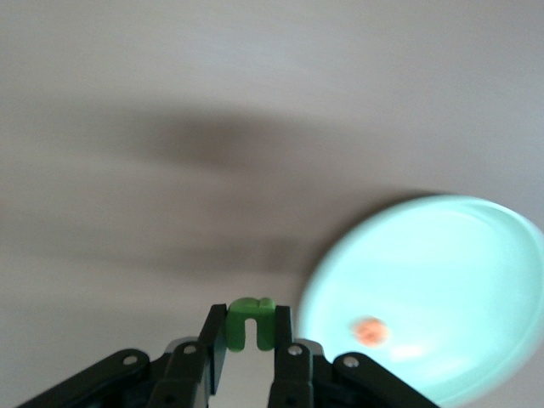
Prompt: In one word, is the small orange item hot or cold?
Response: I can't tell its temperature from a photo.

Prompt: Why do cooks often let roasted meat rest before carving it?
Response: Resting helps the meat keep more of its juices when it is cut.

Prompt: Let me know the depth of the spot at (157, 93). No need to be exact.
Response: approx. 209 millimeters

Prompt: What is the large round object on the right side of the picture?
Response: A turquoise plate

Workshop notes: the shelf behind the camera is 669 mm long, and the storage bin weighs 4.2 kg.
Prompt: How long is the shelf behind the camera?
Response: The shelf behind the camera is 669 mm long.

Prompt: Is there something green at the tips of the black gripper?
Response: Yes, there is.

